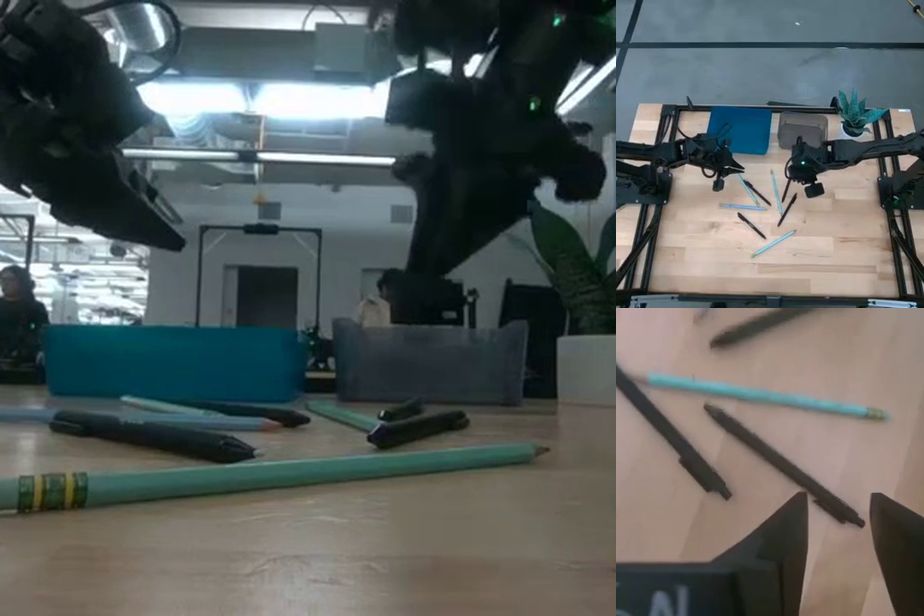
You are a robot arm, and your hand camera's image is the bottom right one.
<question>How much more forward travel do the fingers need to be level with the black pen located at (782,466)? Reply in plain English.</question>
<answer>That'd be 8.8 cm.</answer>
<question>am i left of the black pen located at (782,466)</question>
<answer>No</answer>
